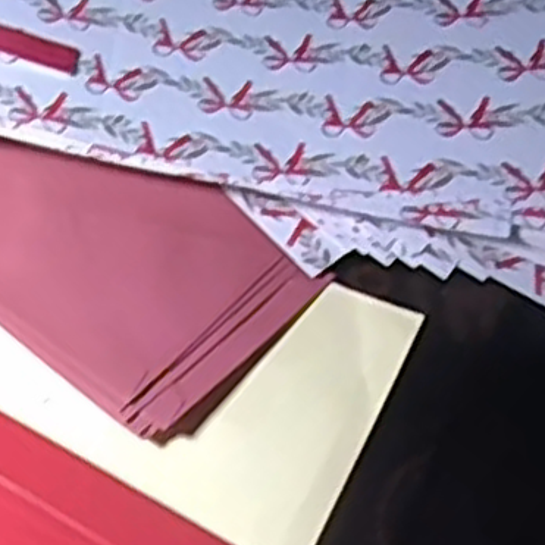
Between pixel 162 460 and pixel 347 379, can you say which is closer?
pixel 162 460

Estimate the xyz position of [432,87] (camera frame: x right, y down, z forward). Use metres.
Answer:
(0.058, -0.068, 0.366)

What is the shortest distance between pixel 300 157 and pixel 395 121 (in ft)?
0.126

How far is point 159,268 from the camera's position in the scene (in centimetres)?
33.7

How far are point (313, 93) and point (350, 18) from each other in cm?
4.2

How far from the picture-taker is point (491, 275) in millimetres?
353

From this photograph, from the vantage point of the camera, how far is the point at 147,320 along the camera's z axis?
32.4 centimetres

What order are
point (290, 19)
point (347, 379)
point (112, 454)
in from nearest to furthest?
point (112, 454), point (347, 379), point (290, 19)

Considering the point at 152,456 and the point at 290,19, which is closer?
the point at 152,456

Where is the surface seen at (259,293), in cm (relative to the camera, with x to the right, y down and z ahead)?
(-0.5, 0.7, 34.1)

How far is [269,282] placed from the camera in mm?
345

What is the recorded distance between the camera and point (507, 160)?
350 millimetres

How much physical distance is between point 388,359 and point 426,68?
0.113m

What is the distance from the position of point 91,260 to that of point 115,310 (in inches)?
0.87

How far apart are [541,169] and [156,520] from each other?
0.177 m

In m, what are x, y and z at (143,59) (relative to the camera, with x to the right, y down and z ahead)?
(-0.048, -0.079, 0.355)

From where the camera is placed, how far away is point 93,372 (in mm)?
307

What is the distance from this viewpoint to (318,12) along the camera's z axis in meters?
0.383

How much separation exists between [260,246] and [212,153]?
0.038m

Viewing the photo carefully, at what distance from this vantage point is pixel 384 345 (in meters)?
0.341

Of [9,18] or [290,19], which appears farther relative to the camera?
[290,19]

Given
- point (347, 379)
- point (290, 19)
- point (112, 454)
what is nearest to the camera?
point (112, 454)

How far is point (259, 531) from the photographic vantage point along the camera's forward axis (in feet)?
0.970
